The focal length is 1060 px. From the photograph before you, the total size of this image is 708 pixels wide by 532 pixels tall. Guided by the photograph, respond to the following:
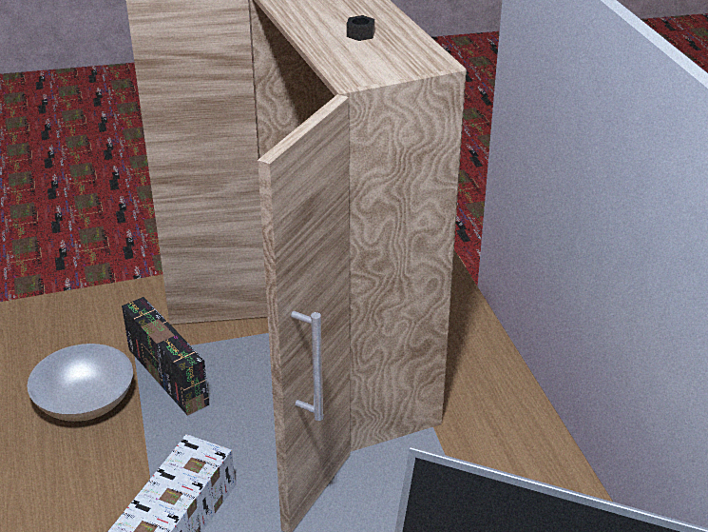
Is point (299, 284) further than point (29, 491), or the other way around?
point (29, 491)

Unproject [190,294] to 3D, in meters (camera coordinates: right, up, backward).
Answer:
(-0.258, -0.045, -1.671)

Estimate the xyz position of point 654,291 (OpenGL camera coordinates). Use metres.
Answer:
(0.394, -0.034, -1.389)

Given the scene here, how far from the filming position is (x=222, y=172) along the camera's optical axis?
154.7 centimetres

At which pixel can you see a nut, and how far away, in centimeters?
(360, 28), 124.8 centimeters

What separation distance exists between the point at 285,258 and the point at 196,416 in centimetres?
49.8

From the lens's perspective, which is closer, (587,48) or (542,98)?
(587,48)

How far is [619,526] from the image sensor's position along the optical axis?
1135 millimetres

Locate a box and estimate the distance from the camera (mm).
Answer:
(166, 355), 1513 mm

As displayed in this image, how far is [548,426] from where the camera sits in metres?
1.520

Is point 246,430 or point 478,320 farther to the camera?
point 478,320

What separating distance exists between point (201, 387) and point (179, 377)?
41mm

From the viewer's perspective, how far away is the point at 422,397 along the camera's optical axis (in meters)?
1.475

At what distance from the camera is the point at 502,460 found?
1.469m

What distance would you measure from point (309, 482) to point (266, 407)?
21.0 centimetres

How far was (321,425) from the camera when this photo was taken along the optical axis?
4.426 feet

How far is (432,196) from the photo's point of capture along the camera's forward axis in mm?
1278

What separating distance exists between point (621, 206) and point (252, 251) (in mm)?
560

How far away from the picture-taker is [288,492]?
1.315 meters

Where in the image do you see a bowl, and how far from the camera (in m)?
(81, 382), 1.590 m
